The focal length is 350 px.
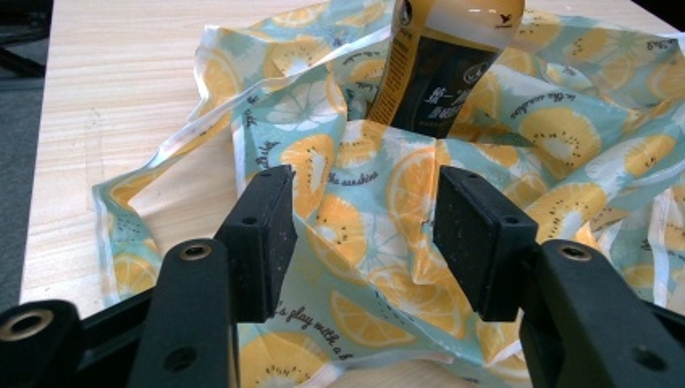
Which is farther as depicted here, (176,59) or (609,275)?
(176,59)

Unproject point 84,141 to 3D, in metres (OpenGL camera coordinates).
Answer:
(-0.167, 0.034, -0.226)

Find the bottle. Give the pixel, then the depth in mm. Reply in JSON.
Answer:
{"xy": [440, 73], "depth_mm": 170}

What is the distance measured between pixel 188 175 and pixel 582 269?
0.22 m

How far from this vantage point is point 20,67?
99.0cm

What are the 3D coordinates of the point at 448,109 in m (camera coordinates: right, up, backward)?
(0.057, 0.046, -0.189)

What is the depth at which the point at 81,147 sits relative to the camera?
0.22 m

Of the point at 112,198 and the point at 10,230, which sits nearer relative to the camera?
the point at 112,198

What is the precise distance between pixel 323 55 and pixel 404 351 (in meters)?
0.17

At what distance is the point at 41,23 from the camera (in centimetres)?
116.3

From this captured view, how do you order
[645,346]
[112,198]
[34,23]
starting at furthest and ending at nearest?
[34,23], [112,198], [645,346]

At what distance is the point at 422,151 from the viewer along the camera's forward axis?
0.18 meters

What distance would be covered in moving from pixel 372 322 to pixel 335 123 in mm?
106

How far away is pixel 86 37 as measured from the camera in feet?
0.94

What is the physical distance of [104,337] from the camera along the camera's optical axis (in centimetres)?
6.4

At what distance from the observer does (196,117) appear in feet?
0.62

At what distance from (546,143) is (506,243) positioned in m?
0.16

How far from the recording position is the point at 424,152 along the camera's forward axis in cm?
18.0
